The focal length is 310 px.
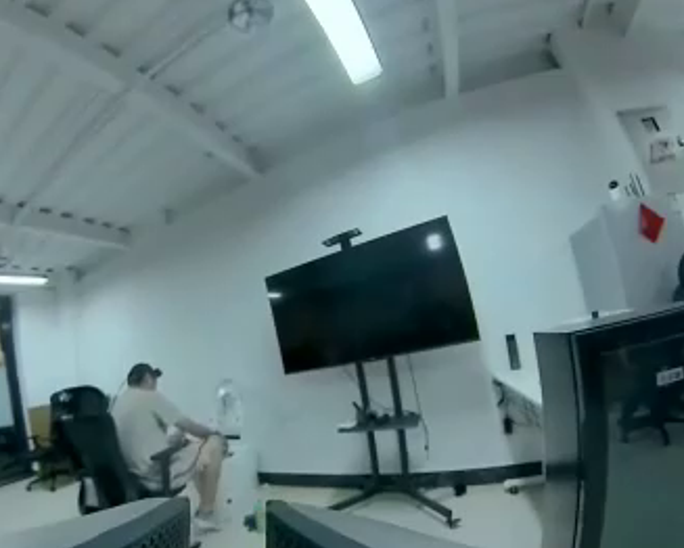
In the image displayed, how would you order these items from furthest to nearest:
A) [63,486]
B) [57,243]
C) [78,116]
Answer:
[57,243], [63,486], [78,116]

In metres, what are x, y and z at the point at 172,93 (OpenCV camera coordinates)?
(-1.331, -1.682, 2.403)

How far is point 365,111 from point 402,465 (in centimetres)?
350.7

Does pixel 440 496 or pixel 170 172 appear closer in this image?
pixel 440 496

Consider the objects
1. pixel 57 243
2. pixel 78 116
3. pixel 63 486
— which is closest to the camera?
pixel 78 116

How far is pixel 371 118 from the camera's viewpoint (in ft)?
11.521

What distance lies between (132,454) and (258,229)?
107.94 inches

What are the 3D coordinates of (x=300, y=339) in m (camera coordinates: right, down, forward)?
(-0.342, 0.561, 2.675)

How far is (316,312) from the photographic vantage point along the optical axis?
2.664m

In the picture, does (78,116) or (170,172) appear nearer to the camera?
(78,116)

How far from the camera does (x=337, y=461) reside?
9.480 feet

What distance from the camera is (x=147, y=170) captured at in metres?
3.187

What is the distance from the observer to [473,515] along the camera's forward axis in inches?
82.69

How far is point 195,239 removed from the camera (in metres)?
3.839

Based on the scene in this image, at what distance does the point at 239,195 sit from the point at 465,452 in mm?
3667

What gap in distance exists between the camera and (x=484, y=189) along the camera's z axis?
121.84 inches

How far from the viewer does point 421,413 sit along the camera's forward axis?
2.821m

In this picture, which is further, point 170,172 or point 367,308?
point 170,172

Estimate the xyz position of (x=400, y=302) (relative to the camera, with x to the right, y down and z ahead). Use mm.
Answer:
(441, 204, 2475)

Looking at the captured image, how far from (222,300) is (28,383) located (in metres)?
4.011

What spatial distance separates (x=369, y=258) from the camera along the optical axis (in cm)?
260.0

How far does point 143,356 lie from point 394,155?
13.455 ft

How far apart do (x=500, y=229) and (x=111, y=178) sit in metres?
4.054
